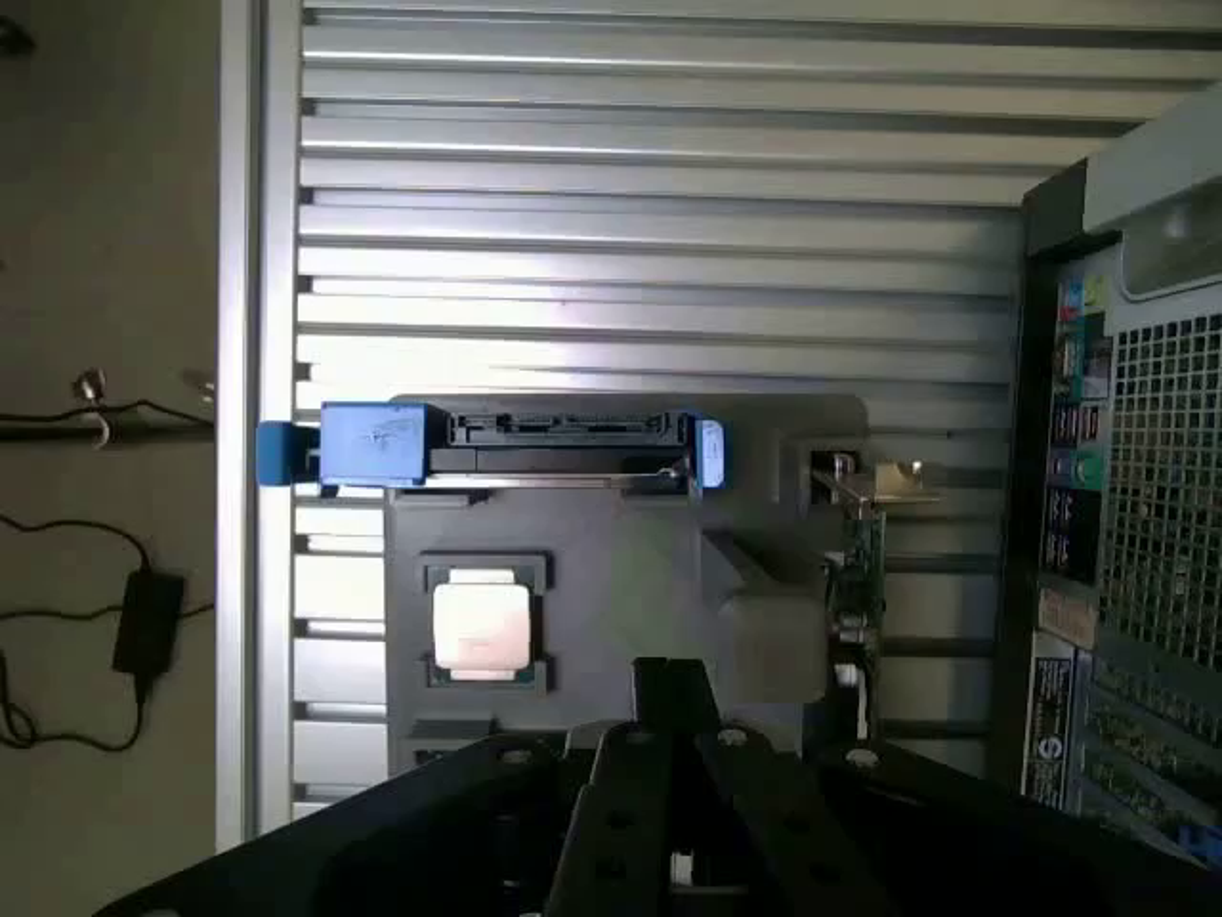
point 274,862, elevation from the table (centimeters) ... 27
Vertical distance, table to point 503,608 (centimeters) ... 2
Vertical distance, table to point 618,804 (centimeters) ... 26
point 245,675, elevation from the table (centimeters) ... 0
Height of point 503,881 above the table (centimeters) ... 25
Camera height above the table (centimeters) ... 35
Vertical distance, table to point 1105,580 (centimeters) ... 6
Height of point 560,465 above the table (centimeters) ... 16
